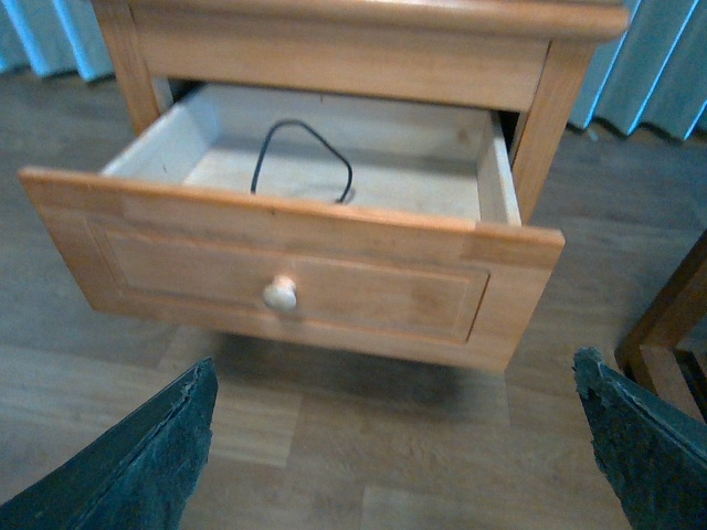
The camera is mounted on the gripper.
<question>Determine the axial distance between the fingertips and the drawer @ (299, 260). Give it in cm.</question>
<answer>19.9cm</answer>
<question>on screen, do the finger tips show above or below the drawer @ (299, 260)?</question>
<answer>below</answer>
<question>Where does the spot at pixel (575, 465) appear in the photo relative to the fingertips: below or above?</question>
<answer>below</answer>
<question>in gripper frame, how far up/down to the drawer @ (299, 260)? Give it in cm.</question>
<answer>8.1cm down</answer>
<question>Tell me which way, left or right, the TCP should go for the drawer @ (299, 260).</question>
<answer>left</answer>
